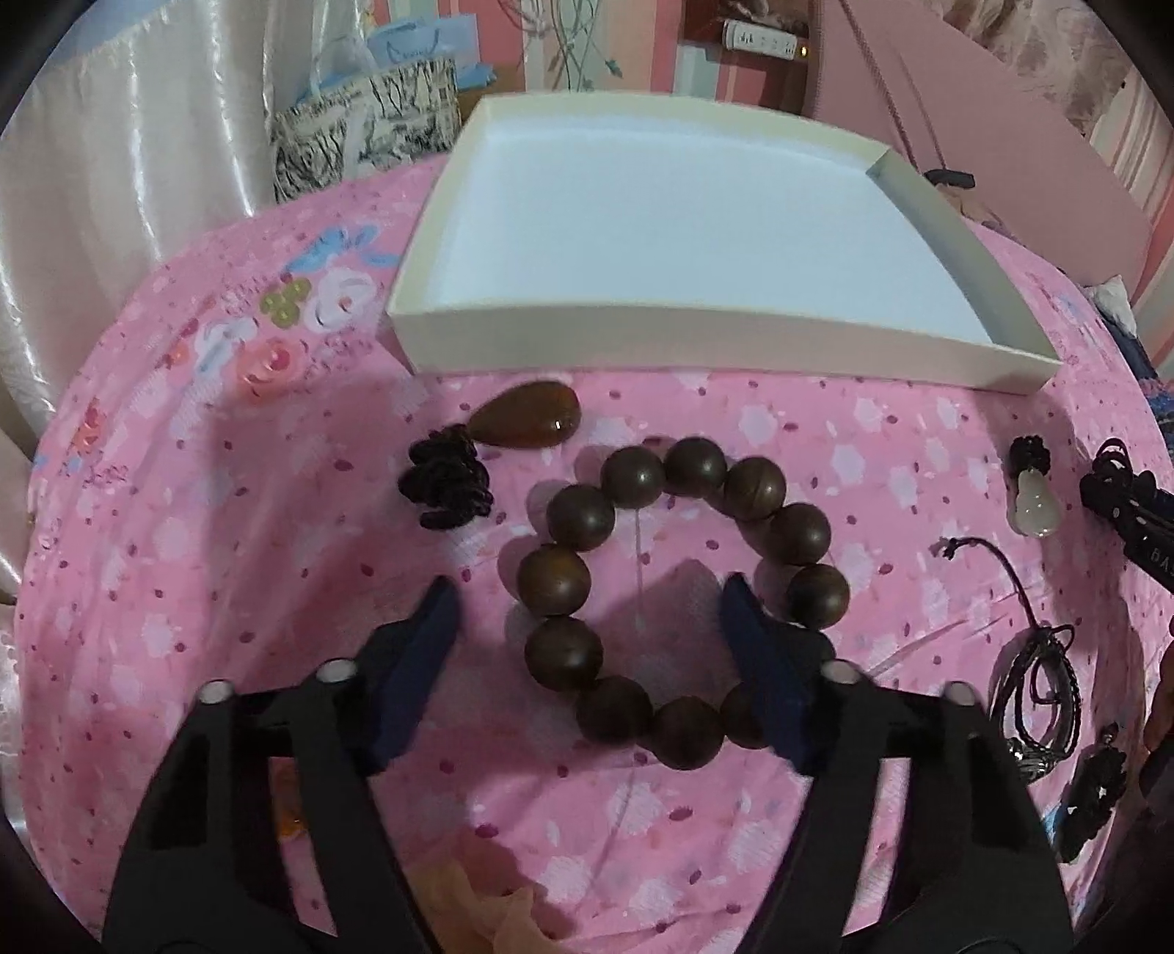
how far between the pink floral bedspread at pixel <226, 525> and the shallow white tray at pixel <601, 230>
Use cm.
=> About 20.8cm.
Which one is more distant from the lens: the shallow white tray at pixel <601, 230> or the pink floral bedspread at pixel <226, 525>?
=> The shallow white tray.
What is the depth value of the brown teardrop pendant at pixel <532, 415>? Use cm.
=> About 14.4cm.
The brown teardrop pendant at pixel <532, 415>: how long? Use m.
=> About 0.035m.
